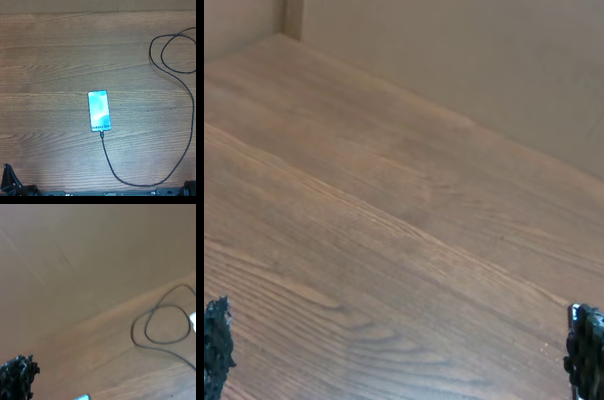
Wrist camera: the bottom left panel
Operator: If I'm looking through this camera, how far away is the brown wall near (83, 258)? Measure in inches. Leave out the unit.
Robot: 27.6
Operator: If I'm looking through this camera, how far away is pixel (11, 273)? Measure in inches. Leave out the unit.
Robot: 28.9
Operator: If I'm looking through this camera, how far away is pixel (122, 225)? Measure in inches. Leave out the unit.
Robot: 24.8
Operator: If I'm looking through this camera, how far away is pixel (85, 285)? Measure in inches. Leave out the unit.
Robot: 30.4
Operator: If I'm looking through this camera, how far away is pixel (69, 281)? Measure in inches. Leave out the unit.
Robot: 29.9
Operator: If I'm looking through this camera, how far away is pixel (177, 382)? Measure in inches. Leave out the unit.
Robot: 17.8
